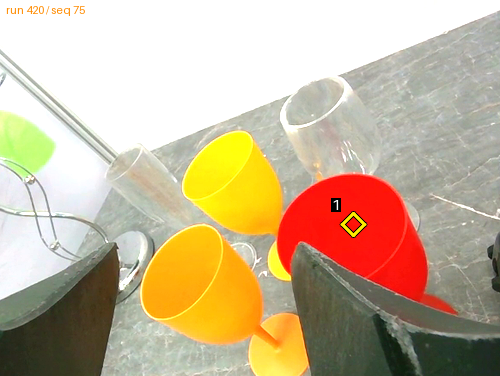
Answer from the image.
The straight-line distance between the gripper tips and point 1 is 15.4cm.
